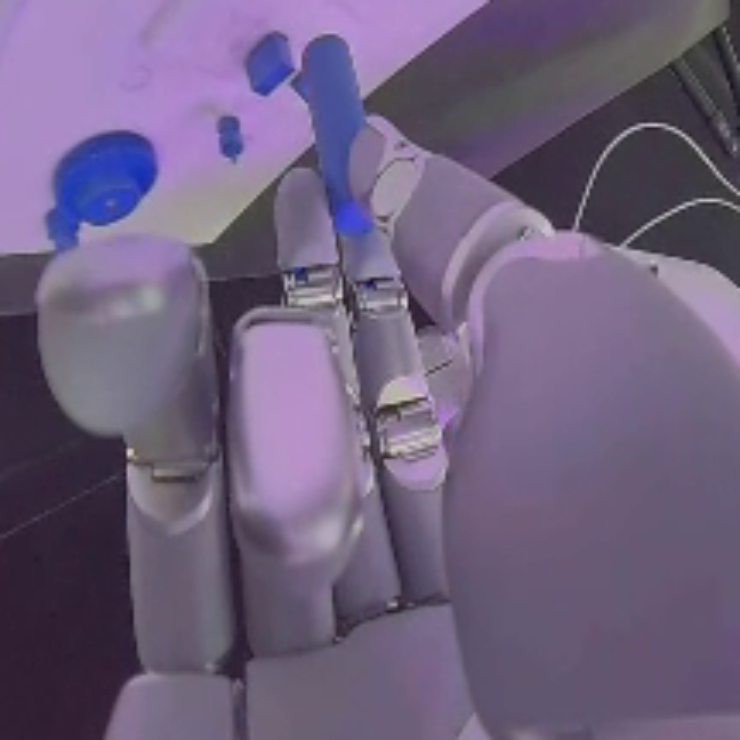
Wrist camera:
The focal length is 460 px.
Is the spot at pixel column 231, row 39 or the spot at pixel column 416, row 70 the nearer one?
Answer:
spot at pixel column 231, row 39
camera to the spot at pixel column 515, row 18 distance pls
I need it in inches. Leave out the unit.
Answer:
11.8
Out of the spot at pixel column 200, row 200 and the spot at pixel column 90, row 63, which is closer in?
Answer:
spot at pixel column 90, row 63
